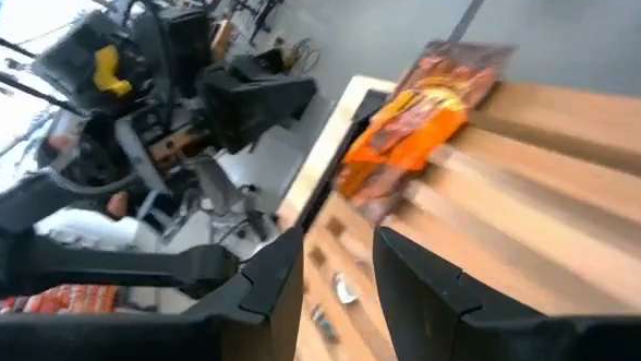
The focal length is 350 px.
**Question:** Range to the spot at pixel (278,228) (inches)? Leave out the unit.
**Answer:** 26.5

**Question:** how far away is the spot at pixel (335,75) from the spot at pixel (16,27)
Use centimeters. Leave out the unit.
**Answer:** 329.5

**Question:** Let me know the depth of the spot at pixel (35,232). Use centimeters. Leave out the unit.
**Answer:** 47.3

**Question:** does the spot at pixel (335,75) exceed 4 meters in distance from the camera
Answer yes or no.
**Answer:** No

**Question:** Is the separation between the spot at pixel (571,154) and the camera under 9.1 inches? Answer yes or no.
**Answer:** Yes

